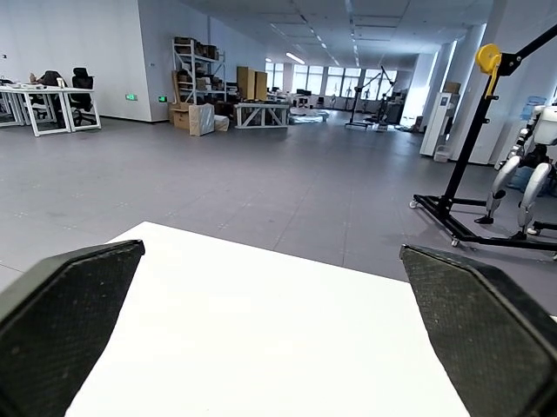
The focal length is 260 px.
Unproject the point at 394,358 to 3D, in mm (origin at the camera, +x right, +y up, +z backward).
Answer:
(145, -163, -330)

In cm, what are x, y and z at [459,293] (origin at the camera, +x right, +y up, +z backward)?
(4.6, -1.7, -6.8)

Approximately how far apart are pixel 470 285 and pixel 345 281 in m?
0.407

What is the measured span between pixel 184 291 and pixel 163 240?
169 mm

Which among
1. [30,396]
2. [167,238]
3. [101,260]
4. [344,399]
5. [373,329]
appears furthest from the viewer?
[167,238]

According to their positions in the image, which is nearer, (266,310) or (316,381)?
(316,381)

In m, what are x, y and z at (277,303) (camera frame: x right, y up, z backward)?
(-0.002, -0.115, -0.399)

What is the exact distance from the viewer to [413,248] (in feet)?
0.295

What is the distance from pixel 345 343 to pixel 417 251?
0.979 ft

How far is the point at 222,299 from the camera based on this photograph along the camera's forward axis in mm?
400

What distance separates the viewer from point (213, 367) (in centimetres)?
30.4

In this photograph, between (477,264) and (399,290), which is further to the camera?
(399,290)

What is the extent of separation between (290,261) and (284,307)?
11.9cm

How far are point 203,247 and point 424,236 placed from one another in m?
2.185

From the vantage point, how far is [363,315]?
390mm

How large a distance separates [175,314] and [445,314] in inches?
14.32

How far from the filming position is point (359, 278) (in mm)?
467

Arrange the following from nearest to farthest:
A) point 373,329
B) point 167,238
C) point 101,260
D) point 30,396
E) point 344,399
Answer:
1. point 30,396
2. point 101,260
3. point 344,399
4. point 373,329
5. point 167,238

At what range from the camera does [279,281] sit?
1.454ft

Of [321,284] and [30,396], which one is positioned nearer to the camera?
[30,396]

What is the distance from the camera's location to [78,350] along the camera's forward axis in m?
0.065

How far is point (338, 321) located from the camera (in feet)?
1.237

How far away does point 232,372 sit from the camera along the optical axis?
0.300m
